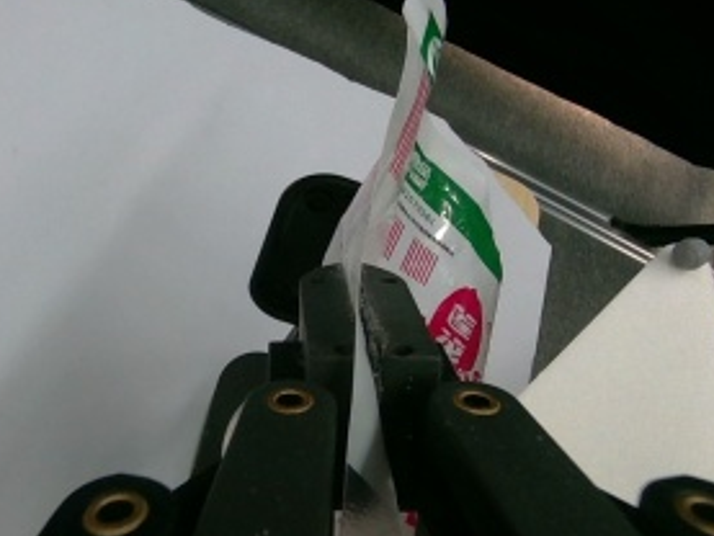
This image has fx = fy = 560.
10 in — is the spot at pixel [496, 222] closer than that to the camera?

no

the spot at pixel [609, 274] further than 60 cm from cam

yes

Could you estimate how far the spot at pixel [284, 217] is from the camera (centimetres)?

18.4 cm

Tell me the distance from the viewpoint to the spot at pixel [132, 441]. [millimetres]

268 mm

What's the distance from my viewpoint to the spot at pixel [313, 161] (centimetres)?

38.6 cm

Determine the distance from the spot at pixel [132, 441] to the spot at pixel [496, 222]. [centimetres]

27.9 cm

